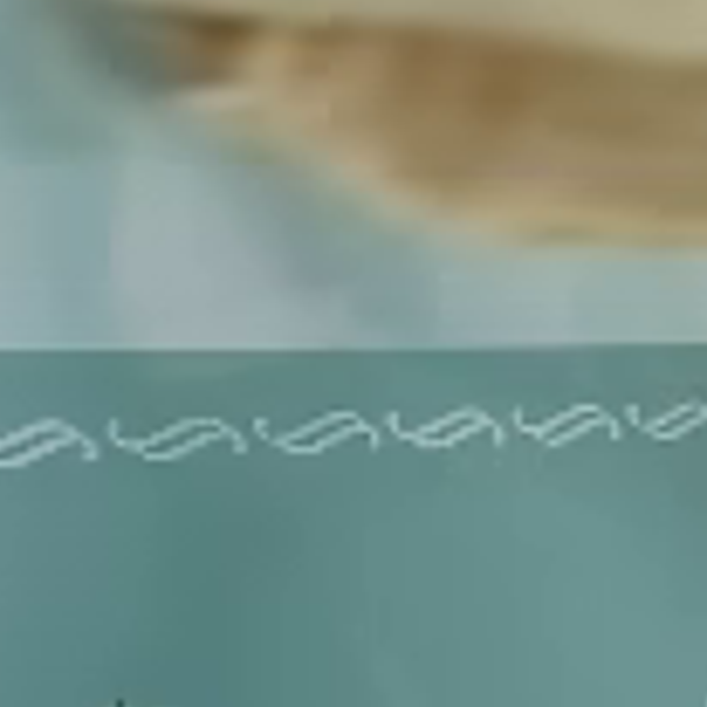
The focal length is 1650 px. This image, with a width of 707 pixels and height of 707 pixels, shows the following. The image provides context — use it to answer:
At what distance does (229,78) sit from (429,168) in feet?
0.174

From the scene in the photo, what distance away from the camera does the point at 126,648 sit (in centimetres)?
33.4

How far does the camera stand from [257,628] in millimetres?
351

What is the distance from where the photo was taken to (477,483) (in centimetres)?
38.4

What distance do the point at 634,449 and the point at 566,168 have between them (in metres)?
0.070

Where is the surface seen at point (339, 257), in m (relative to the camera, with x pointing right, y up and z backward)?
(-0.003, 0.021, -0.370)

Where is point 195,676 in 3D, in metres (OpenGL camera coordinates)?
(-0.033, -0.068, -0.342)

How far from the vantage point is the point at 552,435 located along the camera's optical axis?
0.397m

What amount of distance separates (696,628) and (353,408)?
0.112m

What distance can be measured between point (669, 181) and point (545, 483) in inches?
3.31

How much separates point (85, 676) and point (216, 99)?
4.93 inches

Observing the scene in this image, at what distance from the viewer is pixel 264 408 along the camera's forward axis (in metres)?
0.357

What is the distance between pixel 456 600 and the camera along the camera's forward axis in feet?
1.241

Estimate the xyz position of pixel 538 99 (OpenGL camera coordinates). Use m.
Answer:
(0.043, 0.059, -0.404)

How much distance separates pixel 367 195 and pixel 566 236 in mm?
56

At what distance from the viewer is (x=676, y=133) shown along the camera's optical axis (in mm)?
425

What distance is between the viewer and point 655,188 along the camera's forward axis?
16.56 inches

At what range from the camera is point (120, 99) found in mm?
345
